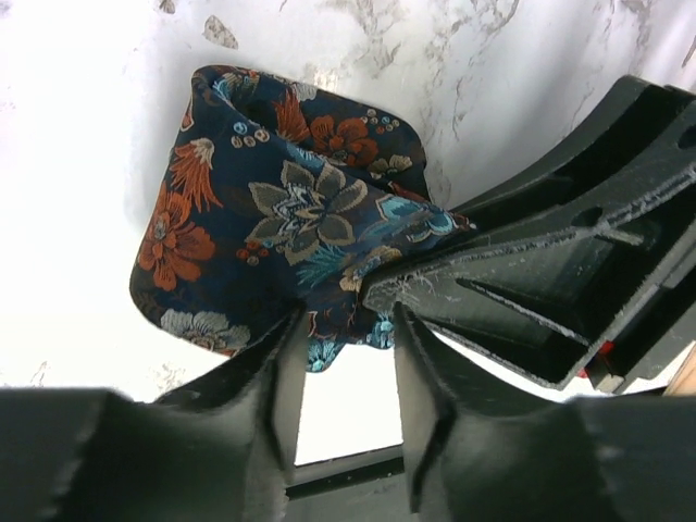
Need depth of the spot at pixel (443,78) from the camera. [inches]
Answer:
~6.4 in
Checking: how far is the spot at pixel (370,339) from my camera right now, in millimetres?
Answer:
~162 mm
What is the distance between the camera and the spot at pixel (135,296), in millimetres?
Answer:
~125 mm
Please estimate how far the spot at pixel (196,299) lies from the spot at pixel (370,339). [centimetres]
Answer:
~6.7 cm
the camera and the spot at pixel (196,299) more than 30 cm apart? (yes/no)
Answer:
No
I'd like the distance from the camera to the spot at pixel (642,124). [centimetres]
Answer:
~14.3 cm
